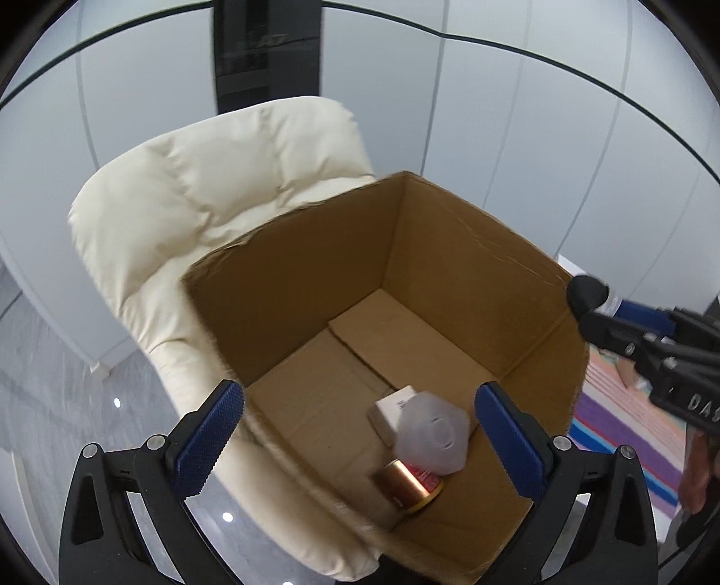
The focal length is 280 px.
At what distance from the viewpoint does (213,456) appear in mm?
76

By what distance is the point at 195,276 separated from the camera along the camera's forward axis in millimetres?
185

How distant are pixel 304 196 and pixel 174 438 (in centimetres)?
45.5

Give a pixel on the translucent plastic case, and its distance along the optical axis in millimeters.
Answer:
(432, 432), 259 millimeters

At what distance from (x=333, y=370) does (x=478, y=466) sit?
0.740 ft

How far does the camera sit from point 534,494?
54mm

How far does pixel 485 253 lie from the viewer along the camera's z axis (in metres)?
0.30

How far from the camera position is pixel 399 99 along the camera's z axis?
99.3 centimetres

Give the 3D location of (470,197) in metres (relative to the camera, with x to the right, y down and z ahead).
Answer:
(0.613, -0.584, 1.348)

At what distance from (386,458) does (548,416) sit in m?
0.20

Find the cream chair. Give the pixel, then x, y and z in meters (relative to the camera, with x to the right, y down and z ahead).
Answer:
(216, 180), at (-0.204, -0.179, 0.333)

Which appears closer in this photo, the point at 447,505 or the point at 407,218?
the point at 447,505

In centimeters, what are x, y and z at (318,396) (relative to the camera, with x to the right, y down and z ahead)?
(-5.2, 12.0, 34.6)

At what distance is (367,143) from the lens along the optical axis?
1.06 metres

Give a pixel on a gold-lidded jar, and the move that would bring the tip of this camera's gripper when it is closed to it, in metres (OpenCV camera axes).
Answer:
(407, 484), offset (0.051, 0.149, 0.105)

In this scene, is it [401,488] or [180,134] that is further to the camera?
[180,134]

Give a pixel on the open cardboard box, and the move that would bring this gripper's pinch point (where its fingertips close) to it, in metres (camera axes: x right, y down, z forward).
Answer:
(450,252), offset (0.121, -0.102, 0.211)

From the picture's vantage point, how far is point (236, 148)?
0.34 m

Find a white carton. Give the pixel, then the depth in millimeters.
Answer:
[389,412], 293 millimeters

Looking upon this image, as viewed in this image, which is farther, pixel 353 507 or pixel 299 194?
pixel 299 194

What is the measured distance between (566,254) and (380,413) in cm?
132.3

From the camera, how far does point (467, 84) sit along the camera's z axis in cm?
94.9
